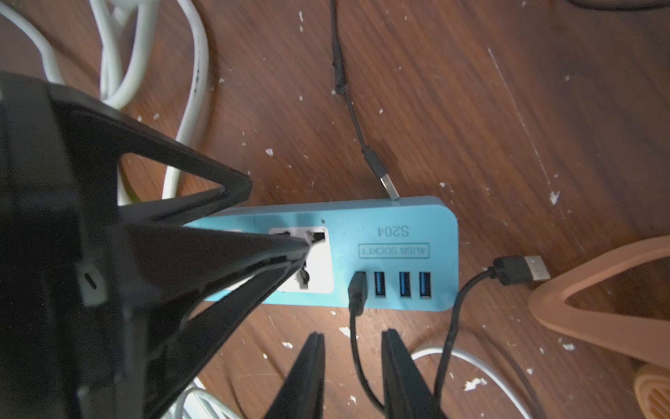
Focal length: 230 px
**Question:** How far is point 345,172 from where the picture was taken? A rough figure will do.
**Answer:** 14 cm.

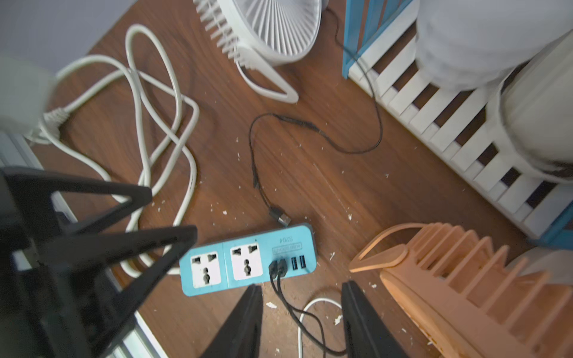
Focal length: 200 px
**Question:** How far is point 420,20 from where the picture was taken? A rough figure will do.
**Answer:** 19 cm.

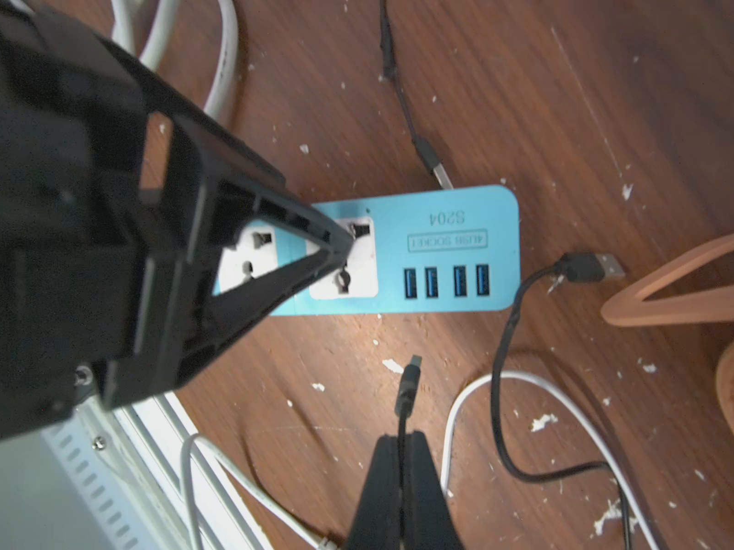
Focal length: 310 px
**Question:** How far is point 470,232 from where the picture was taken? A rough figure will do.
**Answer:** 12 cm.

